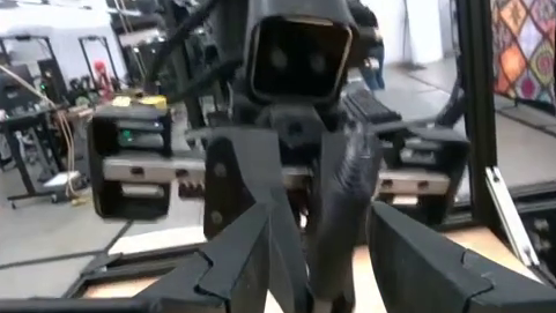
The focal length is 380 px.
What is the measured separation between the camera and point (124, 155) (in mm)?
176

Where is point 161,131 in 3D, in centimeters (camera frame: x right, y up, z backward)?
(-5.5, 1.2, -17.8)

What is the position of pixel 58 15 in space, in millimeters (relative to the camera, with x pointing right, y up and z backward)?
(-2947, 1894, -4960)

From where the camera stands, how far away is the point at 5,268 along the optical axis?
9.342 feet

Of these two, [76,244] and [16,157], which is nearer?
[76,244]

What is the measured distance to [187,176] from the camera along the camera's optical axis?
7.07 inches

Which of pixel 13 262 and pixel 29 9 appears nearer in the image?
pixel 13 262

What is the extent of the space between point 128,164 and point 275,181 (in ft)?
0.236

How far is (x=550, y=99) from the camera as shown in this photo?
3420mm

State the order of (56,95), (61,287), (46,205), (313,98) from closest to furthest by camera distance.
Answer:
(313,98) → (61,287) → (46,205) → (56,95)

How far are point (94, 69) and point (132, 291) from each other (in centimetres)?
530.6

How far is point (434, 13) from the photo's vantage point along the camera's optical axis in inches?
213.74

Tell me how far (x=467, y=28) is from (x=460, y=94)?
0.098 m

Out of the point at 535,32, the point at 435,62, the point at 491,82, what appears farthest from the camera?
the point at 435,62

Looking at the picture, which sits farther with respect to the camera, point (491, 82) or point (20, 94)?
point (20, 94)

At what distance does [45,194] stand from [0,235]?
0.762m

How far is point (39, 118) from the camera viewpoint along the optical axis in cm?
418.0

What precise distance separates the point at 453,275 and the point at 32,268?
3360 millimetres

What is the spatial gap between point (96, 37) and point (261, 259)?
232.21 inches

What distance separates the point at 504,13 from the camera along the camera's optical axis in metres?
3.754

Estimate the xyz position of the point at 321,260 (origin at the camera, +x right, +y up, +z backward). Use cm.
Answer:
(1.2, -2.8, -10.3)

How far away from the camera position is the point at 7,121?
3.997 m

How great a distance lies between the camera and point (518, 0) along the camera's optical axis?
353.7 cm
